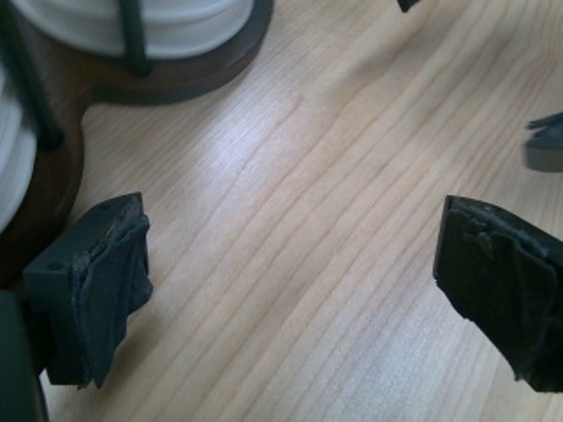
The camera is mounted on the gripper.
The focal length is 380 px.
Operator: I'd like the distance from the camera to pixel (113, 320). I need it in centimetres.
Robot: 7.5 cm
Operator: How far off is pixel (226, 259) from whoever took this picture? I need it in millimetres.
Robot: 123 mm
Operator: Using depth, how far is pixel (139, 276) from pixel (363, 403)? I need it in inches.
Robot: 3.2 in
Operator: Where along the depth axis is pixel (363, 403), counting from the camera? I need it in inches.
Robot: 4.8 in
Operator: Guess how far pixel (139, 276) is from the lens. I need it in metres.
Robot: 0.090 m
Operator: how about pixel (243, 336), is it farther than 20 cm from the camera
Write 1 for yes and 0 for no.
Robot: 0
